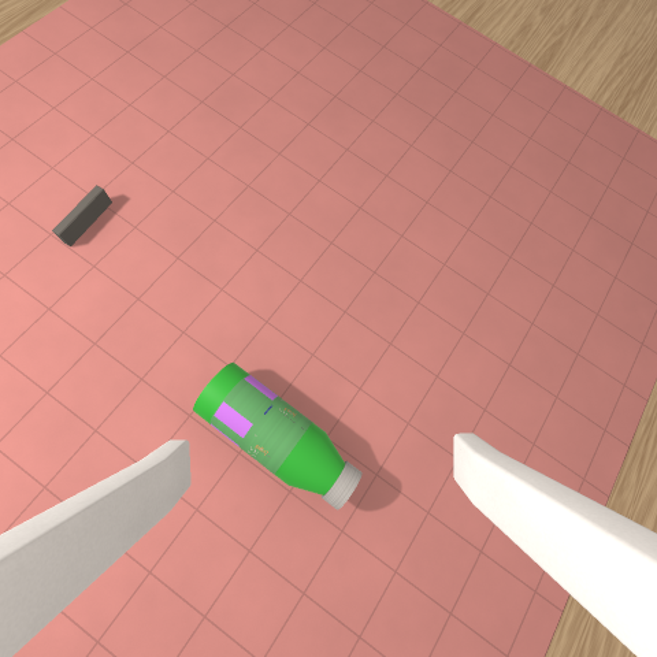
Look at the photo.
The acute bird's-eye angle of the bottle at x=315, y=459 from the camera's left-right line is 36°.
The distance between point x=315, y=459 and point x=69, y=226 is 26 cm.
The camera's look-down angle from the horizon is 71°.
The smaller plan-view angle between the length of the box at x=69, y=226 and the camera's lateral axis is 60°.
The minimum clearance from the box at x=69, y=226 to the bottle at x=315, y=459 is 17 cm.
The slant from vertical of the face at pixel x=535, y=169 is 90°.
